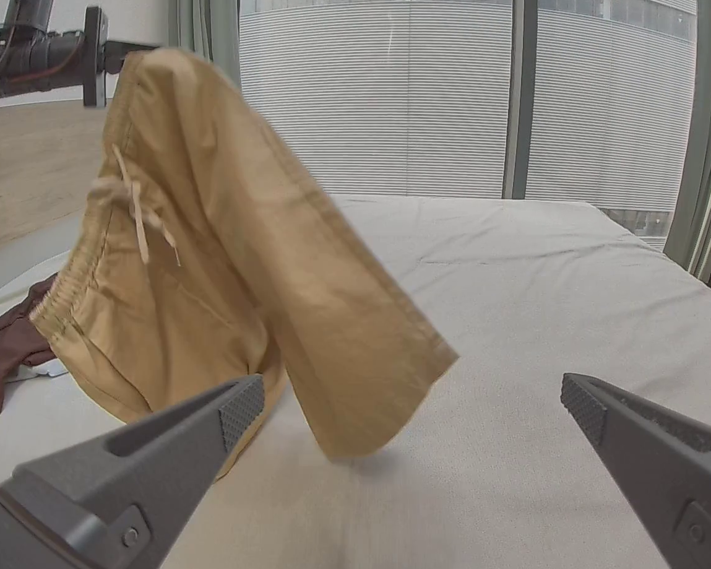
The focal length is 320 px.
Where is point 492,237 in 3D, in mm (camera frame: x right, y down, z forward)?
(422, -137, 926)

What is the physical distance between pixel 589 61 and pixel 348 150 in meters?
1.248

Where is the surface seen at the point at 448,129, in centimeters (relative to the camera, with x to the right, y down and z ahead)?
(43.5, -73.0, 136.0)

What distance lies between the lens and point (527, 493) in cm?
29.3

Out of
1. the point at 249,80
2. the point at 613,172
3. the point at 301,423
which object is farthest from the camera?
the point at 249,80

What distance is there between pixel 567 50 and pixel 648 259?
1.006 metres

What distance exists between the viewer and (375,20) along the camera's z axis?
117.6 cm

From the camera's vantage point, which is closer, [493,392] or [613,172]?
[493,392]

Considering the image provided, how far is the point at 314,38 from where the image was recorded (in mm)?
1269

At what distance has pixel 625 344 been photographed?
0.450 metres

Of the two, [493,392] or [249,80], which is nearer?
[493,392]

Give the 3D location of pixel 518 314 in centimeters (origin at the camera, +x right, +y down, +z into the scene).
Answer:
(31.1, 6.8, 57.7)

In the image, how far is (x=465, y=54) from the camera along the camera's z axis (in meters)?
1.172

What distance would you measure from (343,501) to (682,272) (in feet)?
3.283

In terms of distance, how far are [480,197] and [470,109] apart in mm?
444

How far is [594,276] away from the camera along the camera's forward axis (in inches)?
26.19

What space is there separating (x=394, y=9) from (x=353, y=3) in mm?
203

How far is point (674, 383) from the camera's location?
347 millimetres

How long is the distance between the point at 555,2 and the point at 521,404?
5.235 ft

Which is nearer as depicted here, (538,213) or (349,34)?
(538,213)

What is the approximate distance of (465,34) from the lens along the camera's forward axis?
112.7 centimetres

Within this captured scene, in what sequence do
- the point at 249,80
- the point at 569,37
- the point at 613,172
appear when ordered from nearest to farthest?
1. the point at 569,37
2. the point at 613,172
3. the point at 249,80

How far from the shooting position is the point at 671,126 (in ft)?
3.189
